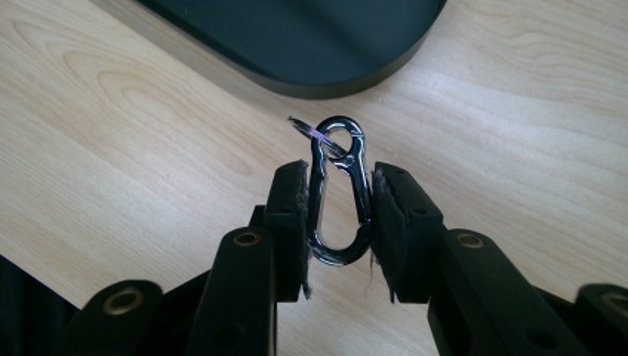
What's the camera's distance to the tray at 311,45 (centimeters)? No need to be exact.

20 cm, roughly.

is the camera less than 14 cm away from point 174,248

no

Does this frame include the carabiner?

yes

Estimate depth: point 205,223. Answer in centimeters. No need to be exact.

It's roughly 21 cm from the lens.

